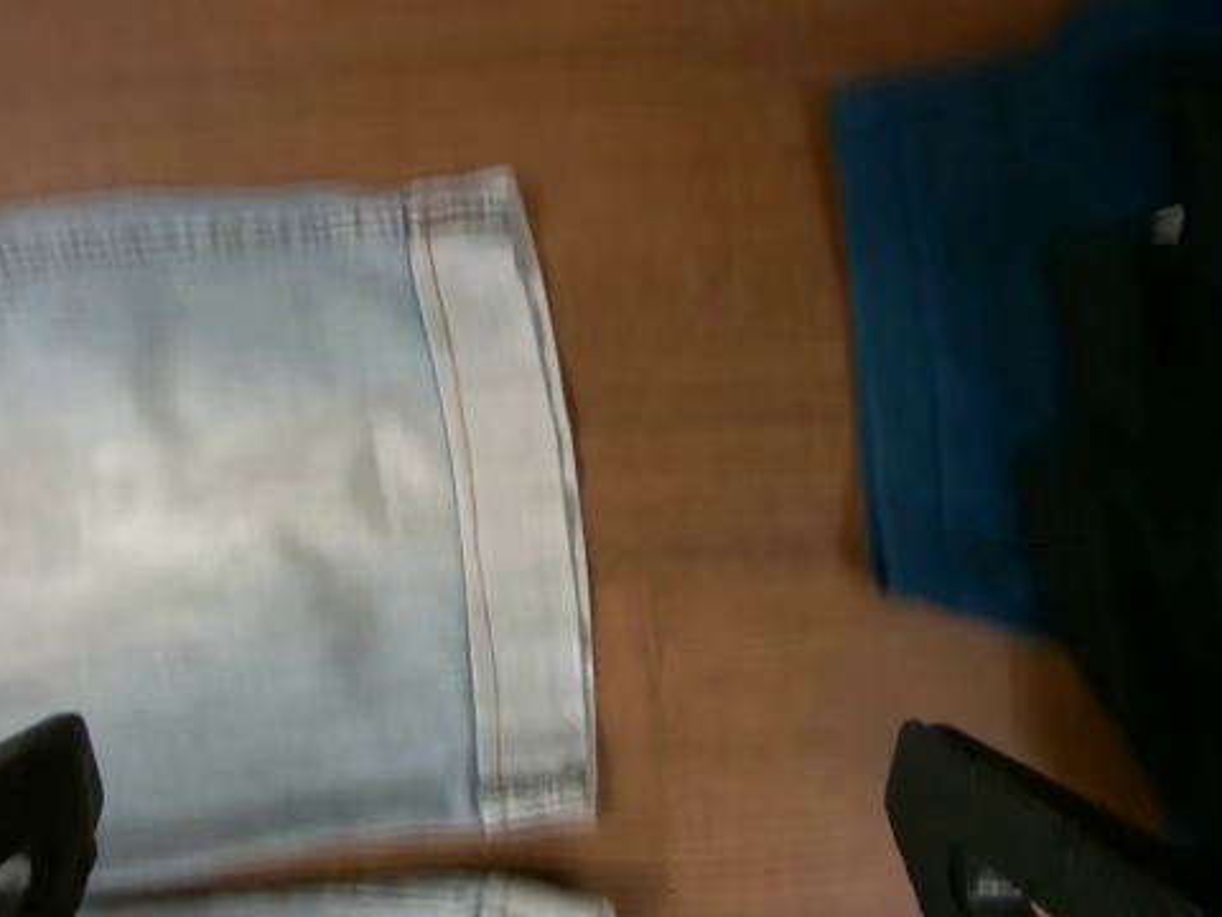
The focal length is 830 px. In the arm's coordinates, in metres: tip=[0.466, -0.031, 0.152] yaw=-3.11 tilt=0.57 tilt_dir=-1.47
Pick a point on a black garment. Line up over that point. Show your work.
Black garment: pixel (1177, 495)
Where the gripper would land: (534, 641)
Error right in the picture ≈ 0.169 m
Error up in the picture ≈ 0.043 m
Picture right, in the arm's axes = (cos(yaw), sin(yaw)) = (cos(-3.11), sin(-3.11)) = (-1.000, -0.032)
Picture up, in the arm's axes = (-sin(yaw), cos(yaw)) = (0.032, -1.000)
Move = error right · picture right + error up · picture up = 0.169 · (-1.000, -0.032) + 0.043 · (0.032, -1.000) = (-0.168, -0.048) m
New position = tip + move = (0.466, -0.031) + (-0.168, -0.048) = (0.298, -0.079) m
Length of the move = √((-0.168)² + (-0.048)²) = 0.175 m
Lined up before moving (within 0.02 m)? 0.175 ≥ 0.02, so no
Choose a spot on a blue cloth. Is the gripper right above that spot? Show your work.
Blue cloth: pixel (1004, 154)
Where the gripper would land: (534, 641)
Error right in the picture ≈ 0.144 m
Error up in the picture ≈ 0.150 m
Picture right, in the arm's axes = (cos(yaw), sin(yaw)) = (cos(-3.11), sin(-3.11)) = (-1.000, -0.032)
Picture up, in the arm's axes = (-sin(yaw), cos(yaw)) = (0.032, -1.000)
Move = error right · picture right + error up · picture up = 0.144 · (-1.000, -0.032) + 0.150 · (0.032, -1.000) = (-0.139, -0.155) m
New position = tip + move = (0.466, -0.031) + (-0.139, -0.155) = (0.327, -0.186) m
Length of the move = √((-0.139)² + (-0.155)²) = 0.208 m
Lined up (within 0.02 m)? 0.208 ≥ 0.02, so no
